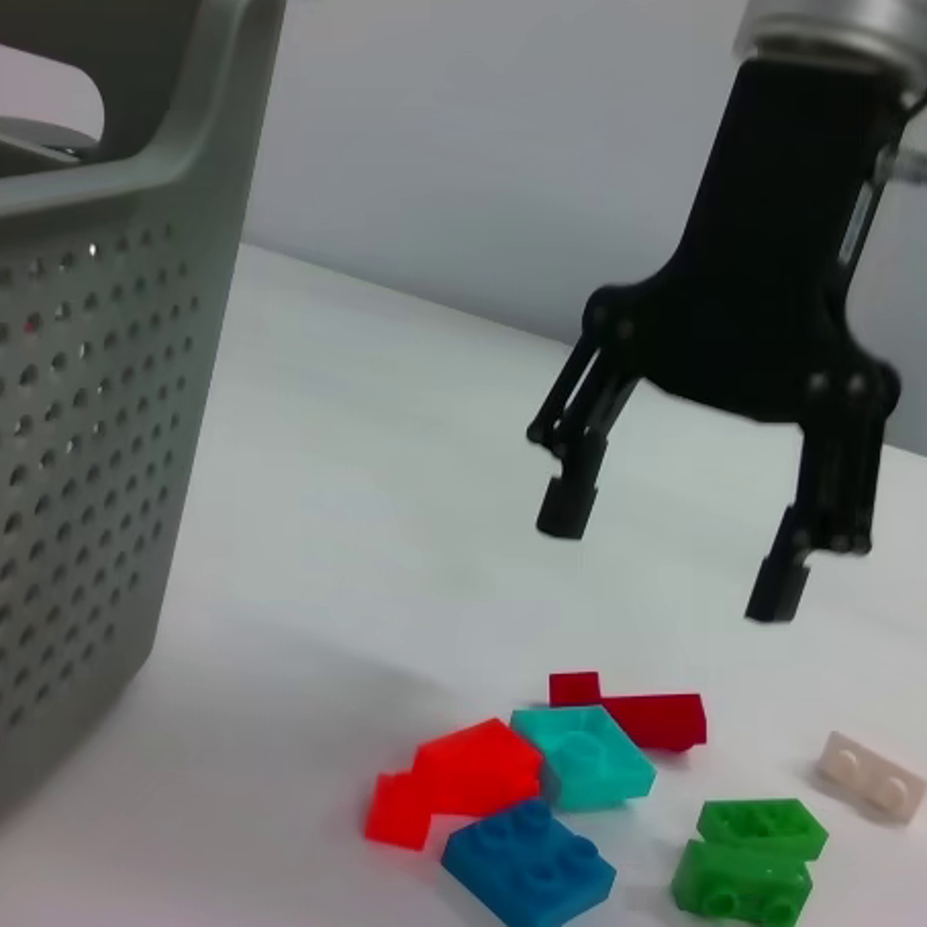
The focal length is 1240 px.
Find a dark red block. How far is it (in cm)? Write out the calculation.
Location: (656, 719)
Opposite edges: (549, 696), (707, 729)
Apparent size = √((707 − 549)² + (729 − 696)²) = 161 px
Physical size ≈ 4.9 cm
Distance from the camera = focal length × physical size / apparent size = 1240 × 4.9 / 161 = 37.7 cm
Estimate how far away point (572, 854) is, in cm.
31.0
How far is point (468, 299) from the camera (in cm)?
84.4
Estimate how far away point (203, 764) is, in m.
0.331
